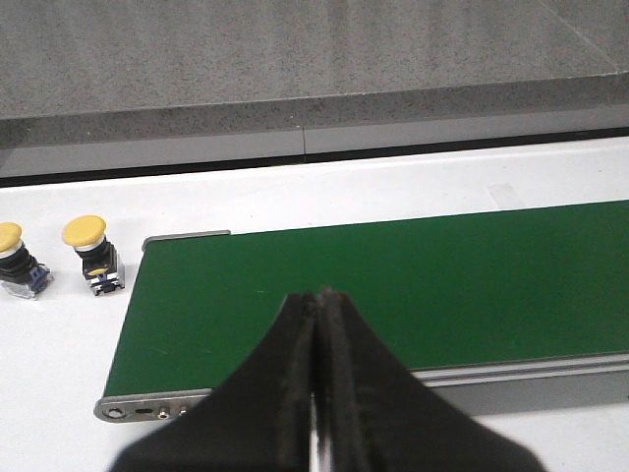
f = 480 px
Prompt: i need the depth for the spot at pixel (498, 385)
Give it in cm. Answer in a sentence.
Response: The z-distance from the camera to the spot at pixel (498, 385) is 38.4 cm.

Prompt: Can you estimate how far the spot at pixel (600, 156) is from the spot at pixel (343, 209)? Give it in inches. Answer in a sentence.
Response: Taking depth into account, the spot at pixel (343, 209) and the spot at pixel (600, 156) are 13.0 in apart.

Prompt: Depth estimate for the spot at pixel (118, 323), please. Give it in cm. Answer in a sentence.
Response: From the lens, the spot at pixel (118, 323) is about 45.4 cm away.

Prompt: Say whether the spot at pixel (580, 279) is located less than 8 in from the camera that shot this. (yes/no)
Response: No

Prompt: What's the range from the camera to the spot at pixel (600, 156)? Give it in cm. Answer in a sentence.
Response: The spot at pixel (600, 156) appears at a camera distance of 60.4 cm.

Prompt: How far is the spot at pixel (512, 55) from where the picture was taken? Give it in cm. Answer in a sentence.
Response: In this image, the depth of the spot at pixel (512, 55) is roughly 61.6 cm.

